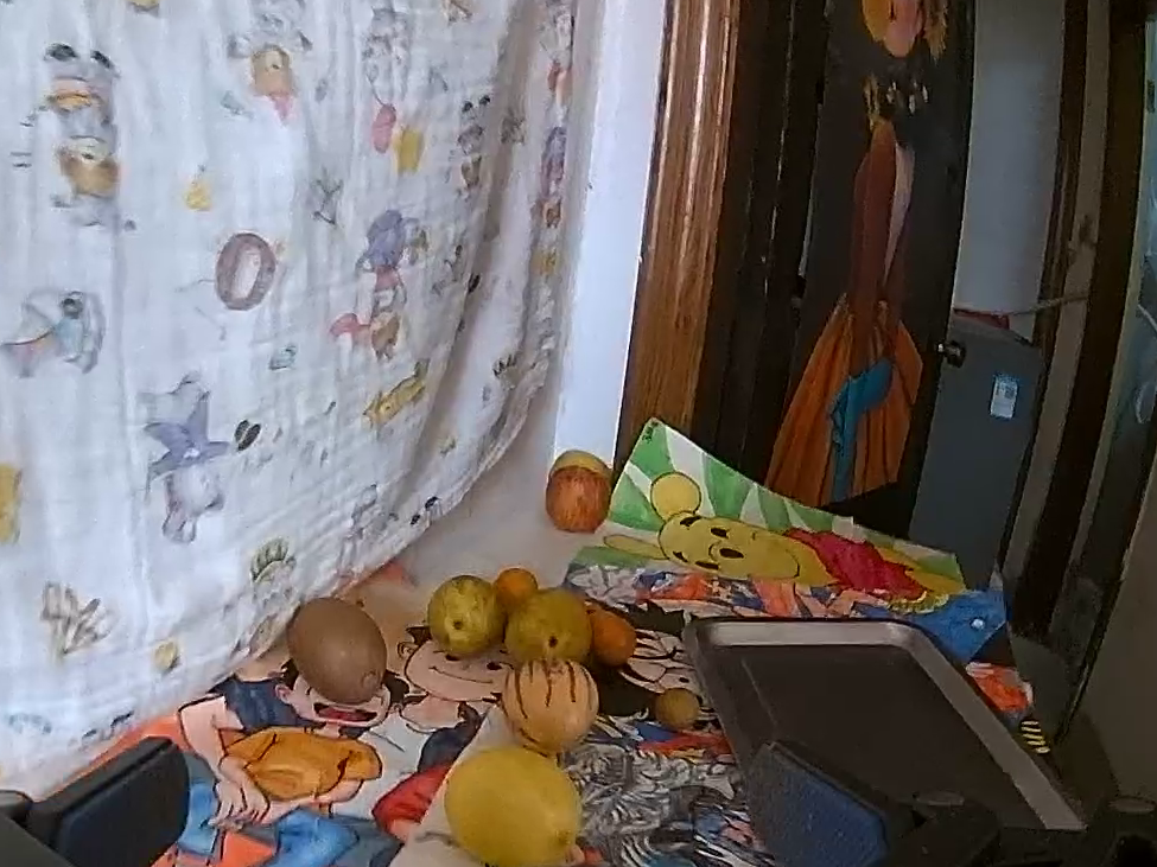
Q: I'm about to grab the brown kiwi-like fruit seen at <339, 649>. How wide is it in centimetres? Roughly is fine. Answer in JSON.
A: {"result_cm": 6}
Q: Is it the white cartoon-print cloth or the striped tan melon that's farther from the camera? Answer in JSON.
A: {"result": "striped tan melon"}
Q: What is the depth value of the brown kiwi-like fruit seen at <339, 649> in centimetres? Roughly is fine. Answer in JSON.
A: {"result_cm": 48}
